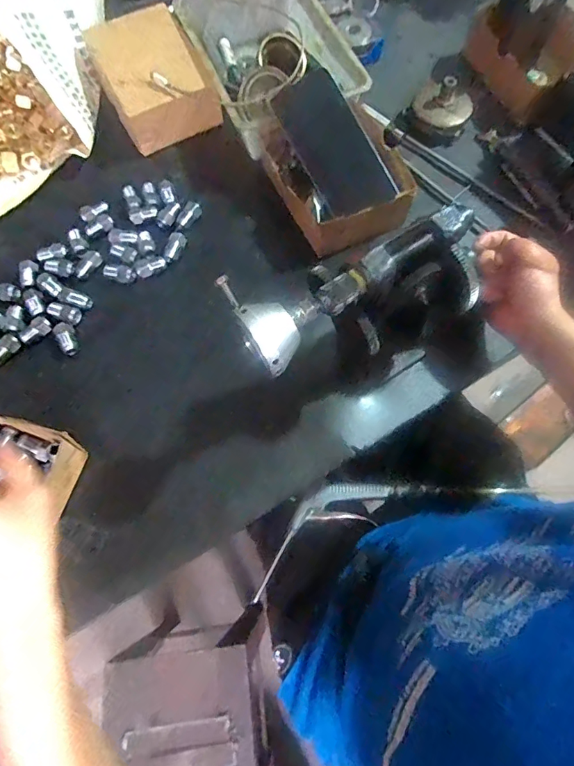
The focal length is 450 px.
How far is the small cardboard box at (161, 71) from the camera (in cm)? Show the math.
Edge pixels: (124, 15), (183, 141)
Physical size ≈ 17.6 cm
Size in pixels = √((183 − 124)² + (141 − 15)²) = 139 px
Depth = focal length × physical size / size in pixels = 450 × 17.6 / 139 = 57.0 cm
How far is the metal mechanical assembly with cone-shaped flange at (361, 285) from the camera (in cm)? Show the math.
Edge pixels: (225, 297), (474, 220)
Physical size ≈ 19.9 cm
Size in pixels = √((474 − 225)² + (297 − 220)²) = 261 px
Depth = focal length × physical size / size in pixels = 450 × 19.9 / 261 = 34.3 cm
